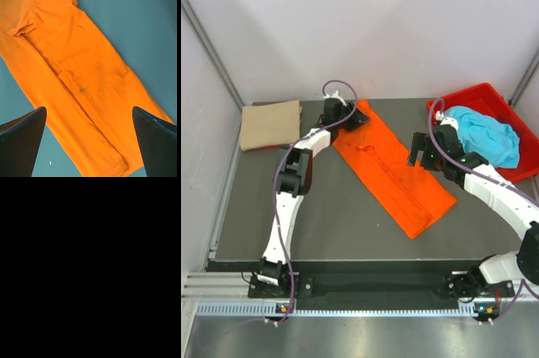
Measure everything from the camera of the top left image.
Prompt: how much further forward from the jaw tips to the cloth at (78, 73)
Tell me briefly.
Response: Roughly 14 cm.

Prompt: Is the cloth at (78, 73) left or right of the robot hand? Tell me briefly.
Response: Hmm, left.

